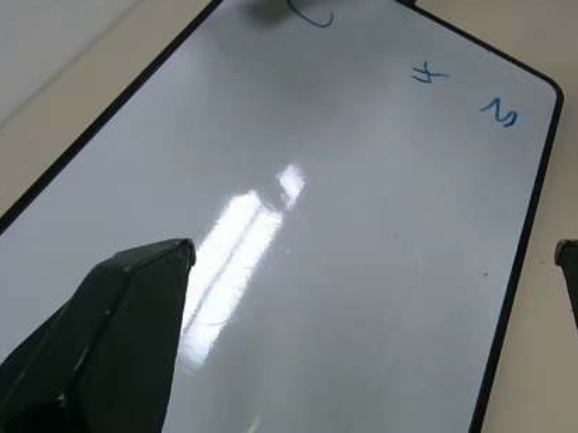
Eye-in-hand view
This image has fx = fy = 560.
1. please estimate depth for the spot at pixel 303,26
In camera coordinates, the spot at pixel 303,26 has a depth of 11.7 inches.
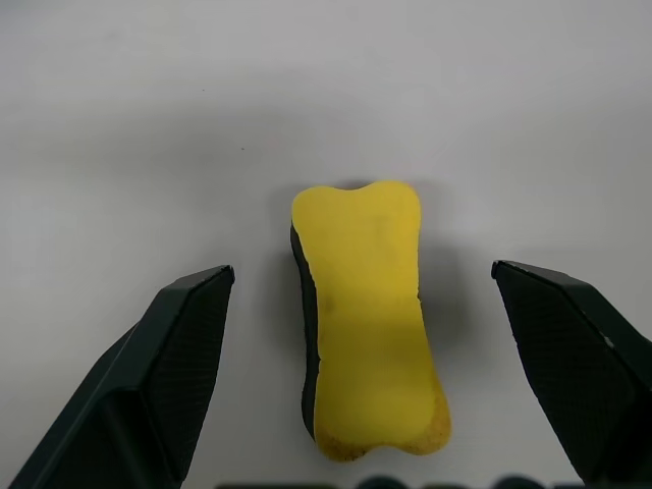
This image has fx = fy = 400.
2. please estimate depth for the spot at pixel 141,464
In camera coordinates, the spot at pixel 141,464 has a depth of 2.4 inches.
